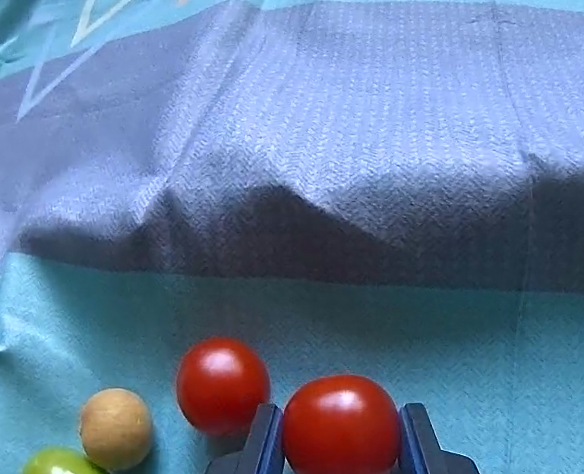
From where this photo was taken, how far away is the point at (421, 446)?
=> The distance from the camera to the point at (421, 446) is 9.1 cm.
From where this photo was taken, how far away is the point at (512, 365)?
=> The distance from the camera to the point at (512, 365) is 11.8 cm.
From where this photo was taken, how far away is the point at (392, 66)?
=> The distance from the camera to the point at (392, 66) is 18.3 cm.
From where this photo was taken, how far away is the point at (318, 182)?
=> The distance from the camera to the point at (318, 182) is 13.1 cm.
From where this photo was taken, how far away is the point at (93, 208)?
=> The distance from the camera to the point at (93, 208) is 15.9 cm.
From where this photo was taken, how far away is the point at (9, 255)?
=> The distance from the camera to the point at (9, 255) is 16.2 cm.
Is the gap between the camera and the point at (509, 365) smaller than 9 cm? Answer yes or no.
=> No
